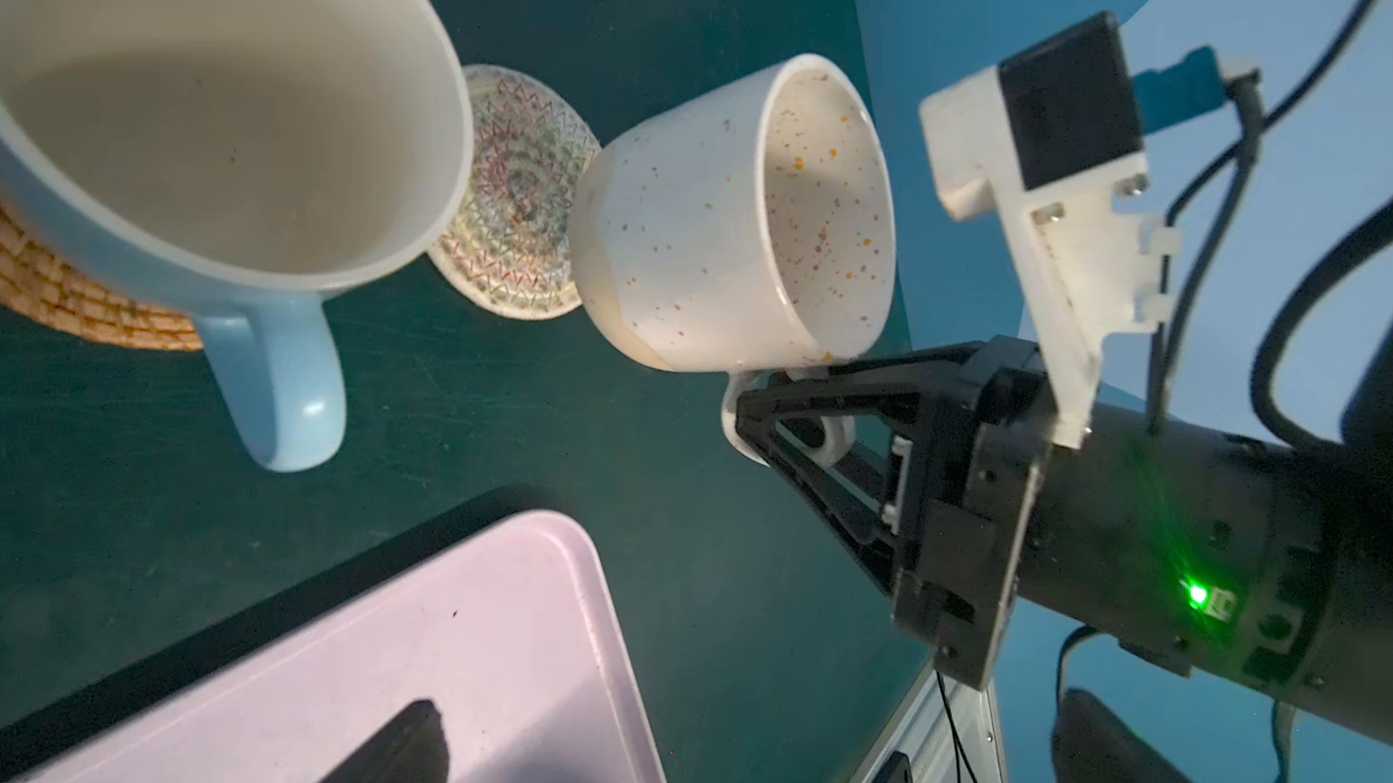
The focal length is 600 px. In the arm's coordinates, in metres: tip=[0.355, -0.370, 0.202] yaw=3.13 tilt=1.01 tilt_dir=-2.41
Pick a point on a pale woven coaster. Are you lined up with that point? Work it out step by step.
Pale woven coaster: pixel (520, 190)
Where the gripper would land if lowered straight down: (339, 582)
Offset right in the picture ≈ 0.054 m
Offset up in the picture ≈ 0.152 m
Picture right, in the arm's axes = (cos(yaw), sin(yaw)) = (cos(3.13), sin(3.13)) = (-1.000, 0.012)
Picture up, in the arm's axes = (-sin(yaw), cos(yaw)) = (-0.012, -1.000)
Move = offset right × picture right + offset up × picture up = 0.054 × (-1.000, 0.012) + 0.152 × (-0.012, -1.000) = (-0.056, -0.151) m
Target = tip + move = (0.355, -0.370) + (-0.056, -0.151) = (0.299, -0.521) m
Length of the move = √((-0.056)² + (-0.151)²) = 0.161 m
Lined up (within 0.02 m)? 0.161 ≥ 0.02, so no
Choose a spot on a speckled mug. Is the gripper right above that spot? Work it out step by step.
Speckled mug: pixel (691, 235)
Where the gripper would land if lowered straight down: (339, 582)
Offset right in the picture ≈ 0.045 m
Offset up in the picture ≈ 0.101 m
Picture right, in the arm's axes = (cos(yaw), sin(yaw)) = (cos(3.13), sin(3.13)) = (-1.000, 0.012)
Picture up, in the arm's axes = (-sin(yaw), cos(yaw)) = (-0.012, -1.000)
Move = offset right × picture right + offset up × picture up = 0.045 × (-1.000, 0.012) + 0.101 × (-0.012, -1.000) = (-0.046, -0.100) m
Target = tip + move = (0.355, -0.370) + (-0.046, -0.100) = (0.309, -0.470) m
Length of the move = √((-0.046)² + (-0.100)²) = 0.110 m
Lined up (within 0.02 m)? 0.110 ≥ 0.02, so no
